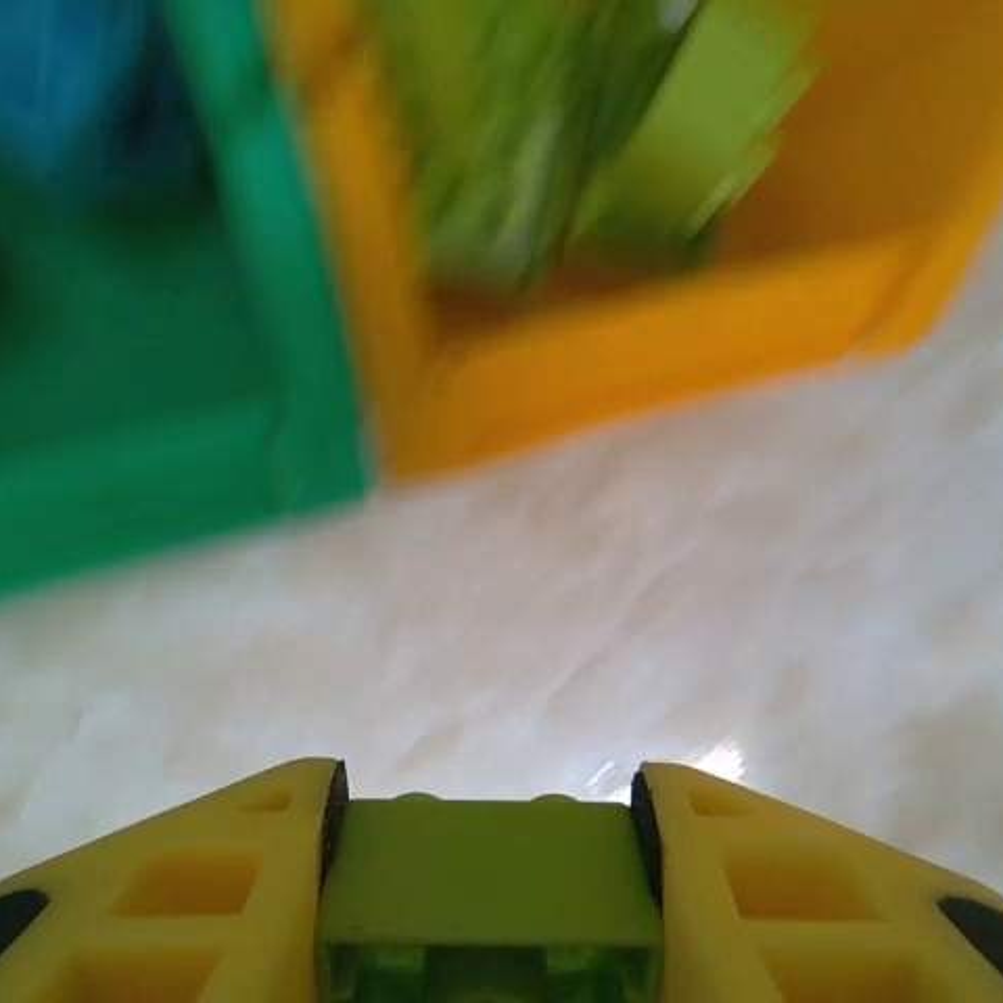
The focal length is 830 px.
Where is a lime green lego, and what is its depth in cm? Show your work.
Location: (452, 899)
Edges: (322, 899), (650, 899)
Size in pixels = 650 - 322 = 328 px
Real size ≈ 2.6 cm
Distance = focal length * real size / size in pixels = 830 * 2.6 / 328 = 6.6 cm
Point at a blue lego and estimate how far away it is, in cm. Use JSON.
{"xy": [40, 82], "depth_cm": 12.7}
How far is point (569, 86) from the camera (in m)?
0.17
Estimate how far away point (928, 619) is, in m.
0.21
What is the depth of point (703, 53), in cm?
14.6
